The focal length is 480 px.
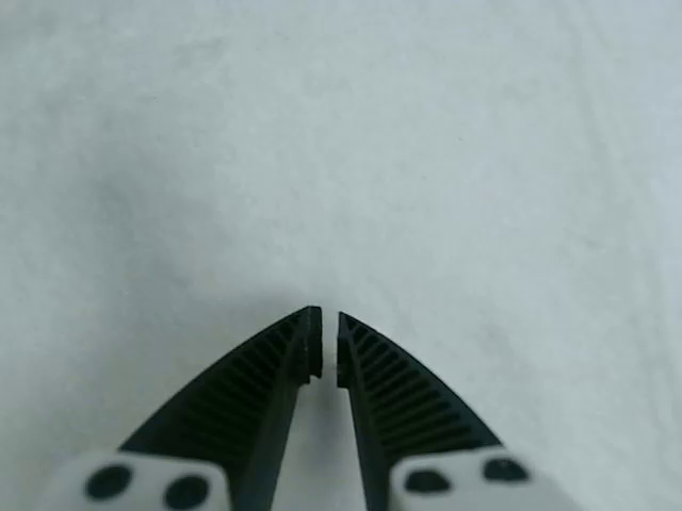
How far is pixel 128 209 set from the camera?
6.44 inches

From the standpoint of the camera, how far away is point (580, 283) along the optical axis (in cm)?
17.0

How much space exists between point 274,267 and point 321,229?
0.020 meters

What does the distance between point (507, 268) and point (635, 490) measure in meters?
0.085

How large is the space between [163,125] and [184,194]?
0.084ft

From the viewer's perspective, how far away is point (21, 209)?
0.160 metres

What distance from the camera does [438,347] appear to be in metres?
0.165

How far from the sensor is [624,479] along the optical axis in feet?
0.530

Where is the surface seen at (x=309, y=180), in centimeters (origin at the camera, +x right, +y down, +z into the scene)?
(-1.4, -2.6, 16.4)

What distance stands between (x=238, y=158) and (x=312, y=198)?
0.029 metres

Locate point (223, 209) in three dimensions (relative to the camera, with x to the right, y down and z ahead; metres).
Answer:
(-0.043, -0.016, 0.162)

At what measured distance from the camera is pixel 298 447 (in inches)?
6.15

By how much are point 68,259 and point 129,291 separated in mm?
24

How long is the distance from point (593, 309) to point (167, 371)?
14.6cm

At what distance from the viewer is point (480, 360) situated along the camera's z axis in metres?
0.165

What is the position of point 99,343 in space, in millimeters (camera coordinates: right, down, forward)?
(-83, 29, 160)

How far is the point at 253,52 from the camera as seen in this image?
168 millimetres

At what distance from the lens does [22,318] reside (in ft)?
0.516
